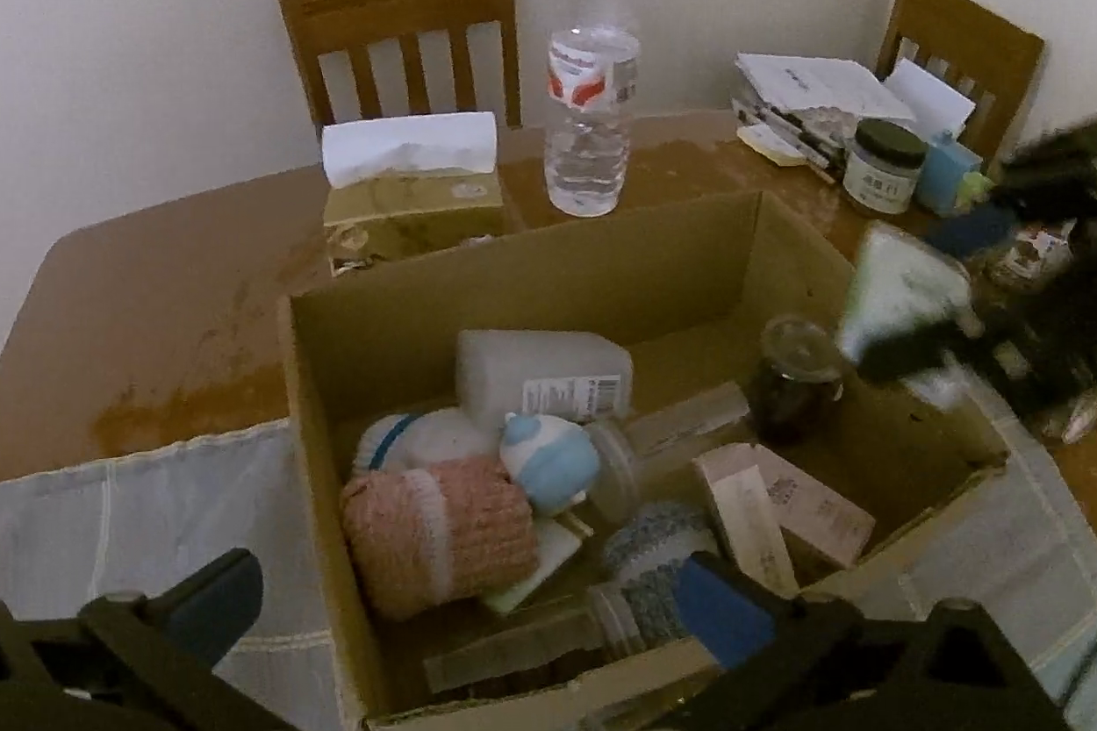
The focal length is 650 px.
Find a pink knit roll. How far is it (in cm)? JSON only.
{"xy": [446, 531], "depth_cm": 27.0}
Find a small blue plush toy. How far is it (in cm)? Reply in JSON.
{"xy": [548, 455], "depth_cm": 29.5}
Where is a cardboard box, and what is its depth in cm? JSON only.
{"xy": [388, 218], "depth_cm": 45.0}
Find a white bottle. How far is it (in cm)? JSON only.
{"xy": [592, 55], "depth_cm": 41.3}
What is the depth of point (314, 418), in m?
0.312
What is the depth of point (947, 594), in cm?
28.2
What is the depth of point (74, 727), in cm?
5.5
